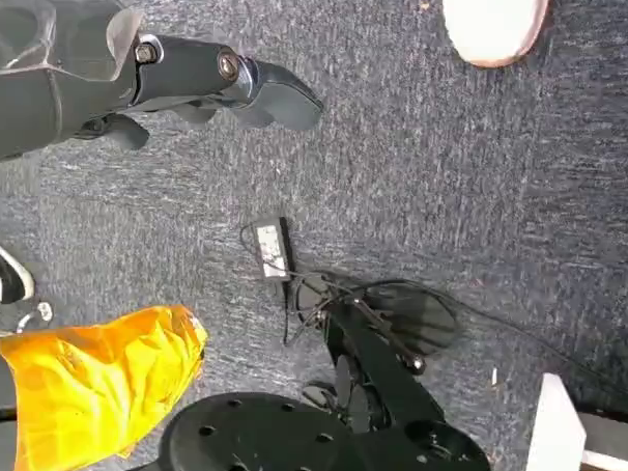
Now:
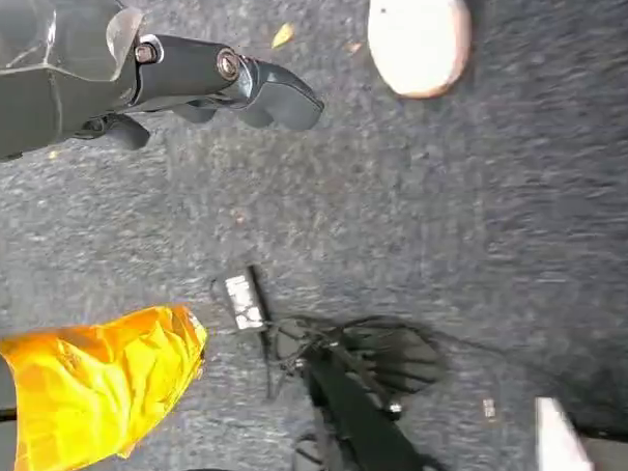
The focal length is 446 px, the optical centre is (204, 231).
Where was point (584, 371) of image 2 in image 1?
[596, 354]
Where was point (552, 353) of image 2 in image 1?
[568, 334]
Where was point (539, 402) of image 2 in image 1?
[543, 377]
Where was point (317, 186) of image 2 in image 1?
[362, 146]
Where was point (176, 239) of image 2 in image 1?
[211, 182]
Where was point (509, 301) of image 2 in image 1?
[535, 280]
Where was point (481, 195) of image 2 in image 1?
[528, 174]
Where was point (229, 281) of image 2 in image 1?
[259, 229]
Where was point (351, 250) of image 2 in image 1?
[386, 213]
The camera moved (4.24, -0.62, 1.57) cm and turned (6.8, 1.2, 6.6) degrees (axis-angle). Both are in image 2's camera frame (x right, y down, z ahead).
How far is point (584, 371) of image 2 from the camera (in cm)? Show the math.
In image 1: (596, 354)
Lens distortion: too large to triangulate
Estimated depth ≈ 53.2 cm
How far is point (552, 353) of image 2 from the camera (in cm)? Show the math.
In image 1: (568, 334)
Lens distortion: too large to triangulate
Estimated depth ≈ 54.7 cm
